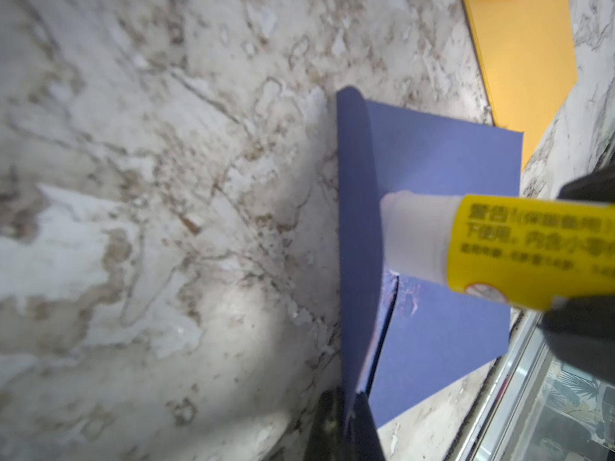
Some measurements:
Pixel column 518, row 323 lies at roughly 17.9 cm from the camera.
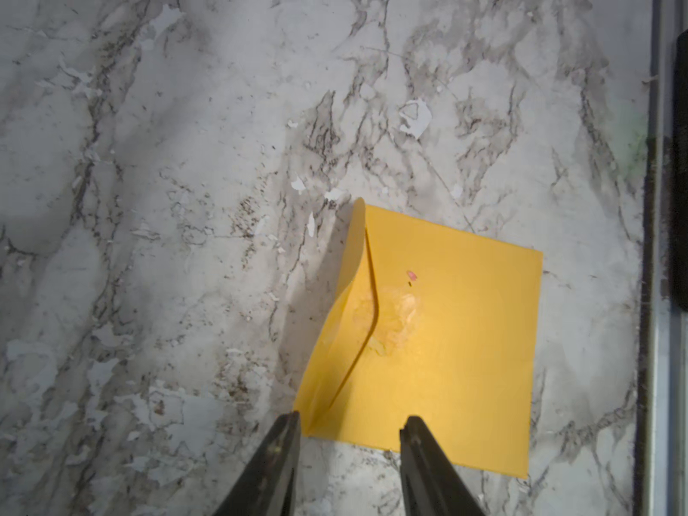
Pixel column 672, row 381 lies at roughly 15.6 cm from the camera.
